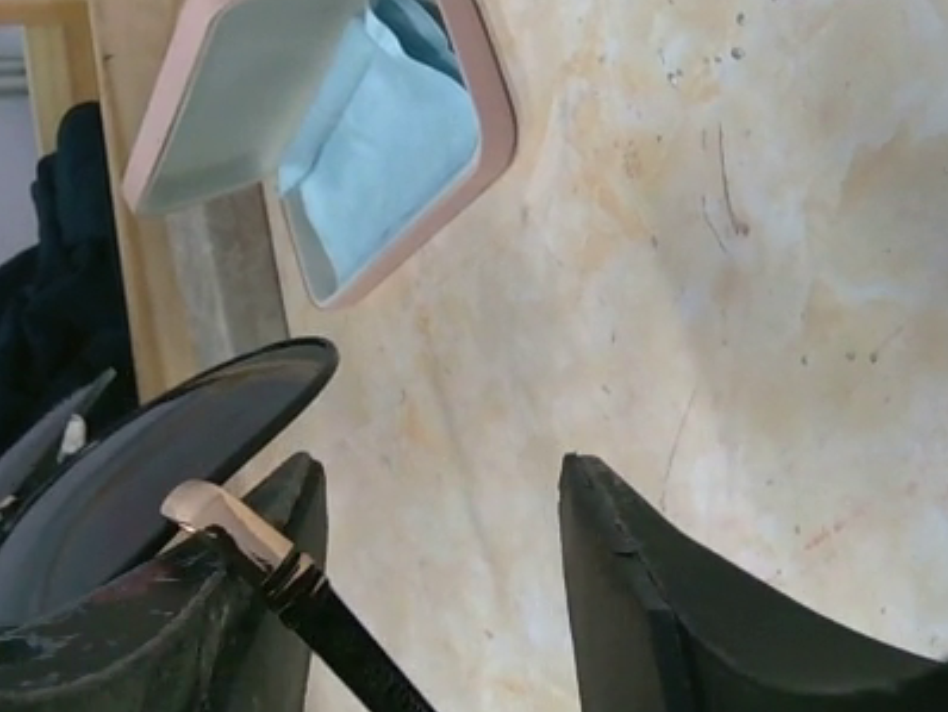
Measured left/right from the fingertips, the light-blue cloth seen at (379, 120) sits one inch left.
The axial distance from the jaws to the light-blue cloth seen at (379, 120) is eight inches.
